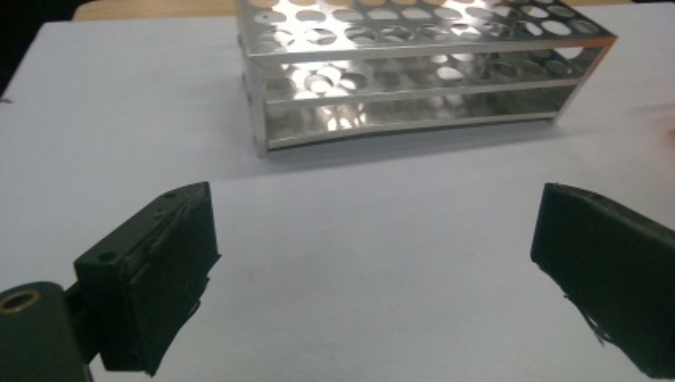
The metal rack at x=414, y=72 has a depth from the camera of 224 millimetres.
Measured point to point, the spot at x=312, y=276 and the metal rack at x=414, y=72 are 144 millimetres apart.
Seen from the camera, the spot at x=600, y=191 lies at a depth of 237 millimetres.
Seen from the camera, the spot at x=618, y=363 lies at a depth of 162 millimetres.
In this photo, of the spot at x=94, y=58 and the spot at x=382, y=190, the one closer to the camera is the spot at x=382, y=190.
